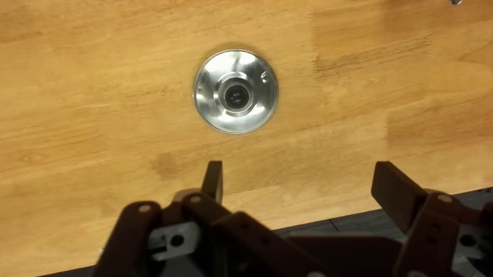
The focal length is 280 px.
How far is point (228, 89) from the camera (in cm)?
29.6
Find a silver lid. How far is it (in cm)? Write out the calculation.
Pixel: (235, 84)
Endpoints: (193, 91), (277, 91)
Size in the image = 277 - 193 = 84 px
Physical size ≈ 9.2 cm
Distance = focal length · physical size / size in the image = 280 · 9.2 / 84 = 30.7 cm
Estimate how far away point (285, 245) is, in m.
0.081
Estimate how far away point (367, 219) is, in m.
1.258
